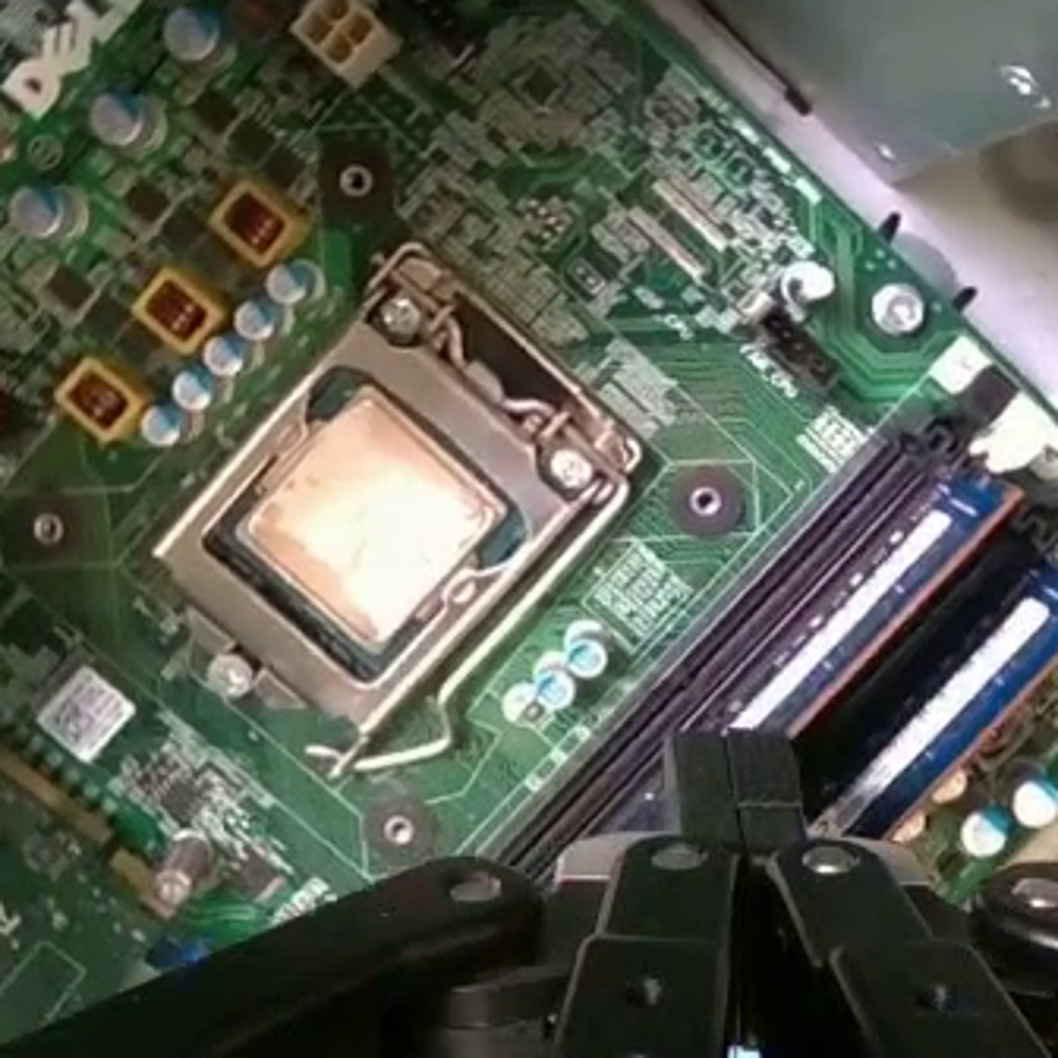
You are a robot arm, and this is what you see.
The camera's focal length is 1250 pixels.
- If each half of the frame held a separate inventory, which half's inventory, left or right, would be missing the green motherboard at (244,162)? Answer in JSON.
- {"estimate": "right"}
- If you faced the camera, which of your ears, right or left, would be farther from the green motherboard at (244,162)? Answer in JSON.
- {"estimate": "left"}
